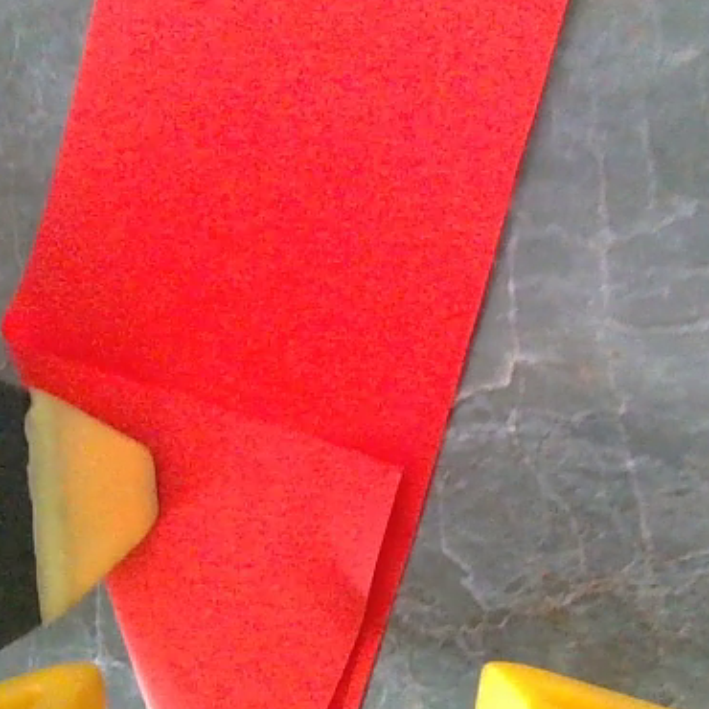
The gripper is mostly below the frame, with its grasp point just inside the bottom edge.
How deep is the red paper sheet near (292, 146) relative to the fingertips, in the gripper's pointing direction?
8.1 cm
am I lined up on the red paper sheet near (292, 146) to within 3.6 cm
no
